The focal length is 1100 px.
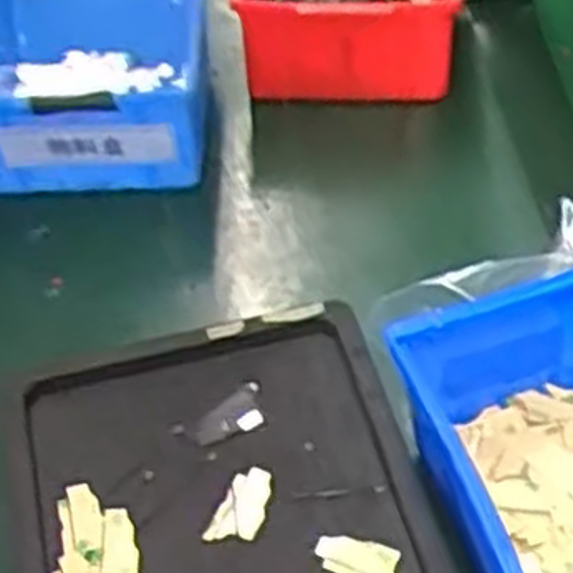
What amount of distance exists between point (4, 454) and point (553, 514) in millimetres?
230

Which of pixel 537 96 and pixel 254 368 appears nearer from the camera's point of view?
pixel 254 368

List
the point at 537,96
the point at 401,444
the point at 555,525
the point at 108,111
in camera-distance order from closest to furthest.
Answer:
the point at 555,525
the point at 401,444
the point at 108,111
the point at 537,96

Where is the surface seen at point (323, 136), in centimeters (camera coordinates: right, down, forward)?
(2.2, -8.8, 66.3)

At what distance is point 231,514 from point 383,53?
0.322m

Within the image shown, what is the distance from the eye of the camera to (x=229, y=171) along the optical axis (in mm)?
605

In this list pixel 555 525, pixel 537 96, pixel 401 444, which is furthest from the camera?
pixel 537 96

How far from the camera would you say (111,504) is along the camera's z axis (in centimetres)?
44.2

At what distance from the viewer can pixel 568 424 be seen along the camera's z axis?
1.470ft

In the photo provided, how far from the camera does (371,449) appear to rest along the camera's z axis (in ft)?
1.477

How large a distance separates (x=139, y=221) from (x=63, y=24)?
14.5 centimetres

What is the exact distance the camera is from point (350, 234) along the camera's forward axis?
0.591 m

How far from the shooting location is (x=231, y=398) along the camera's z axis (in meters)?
0.481

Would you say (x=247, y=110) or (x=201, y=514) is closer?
(x=201, y=514)

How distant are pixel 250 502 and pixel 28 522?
89mm

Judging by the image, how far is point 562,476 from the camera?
42.7cm

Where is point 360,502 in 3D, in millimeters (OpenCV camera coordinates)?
(29, 86, 434)

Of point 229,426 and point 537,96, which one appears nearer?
point 229,426

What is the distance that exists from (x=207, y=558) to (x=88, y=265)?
202 mm

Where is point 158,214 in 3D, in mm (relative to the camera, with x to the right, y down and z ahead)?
(-68, -38, 599)

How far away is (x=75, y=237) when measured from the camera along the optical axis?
58.8 centimetres

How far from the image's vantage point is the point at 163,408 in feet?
1.567

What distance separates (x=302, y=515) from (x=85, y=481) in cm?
9.0
